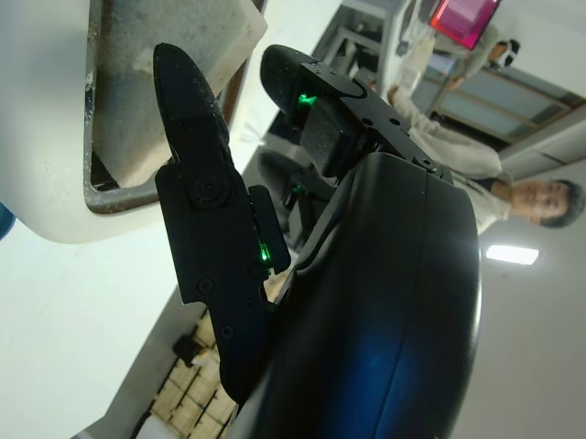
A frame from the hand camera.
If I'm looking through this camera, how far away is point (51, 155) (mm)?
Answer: Roughly 100 mm.
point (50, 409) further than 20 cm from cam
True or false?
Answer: True
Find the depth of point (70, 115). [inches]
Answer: It's roughly 3.8 in from the lens.
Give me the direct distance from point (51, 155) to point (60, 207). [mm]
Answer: I'd say 23 mm.
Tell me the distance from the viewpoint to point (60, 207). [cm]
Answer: Point (60, 207) sits about 11.2 cm away.
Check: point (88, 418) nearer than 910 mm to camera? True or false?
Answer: True
